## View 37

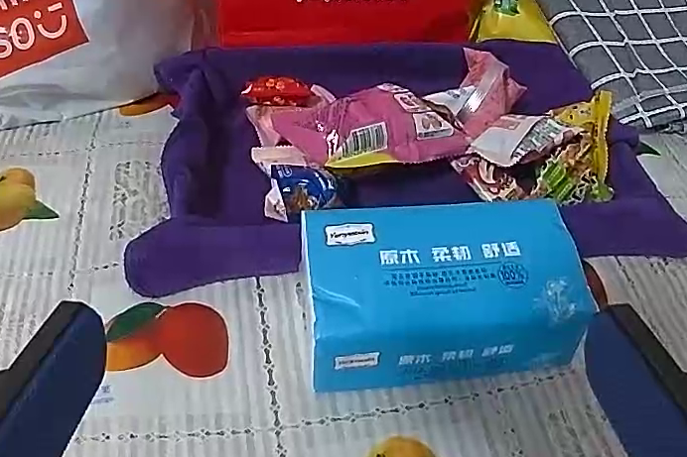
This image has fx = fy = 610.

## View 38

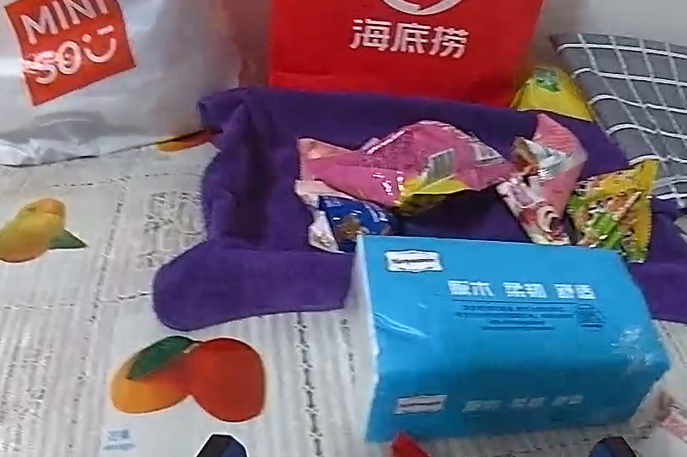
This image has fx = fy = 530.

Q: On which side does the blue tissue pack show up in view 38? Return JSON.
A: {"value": "right"}
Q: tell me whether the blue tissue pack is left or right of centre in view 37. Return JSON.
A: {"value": "right"}
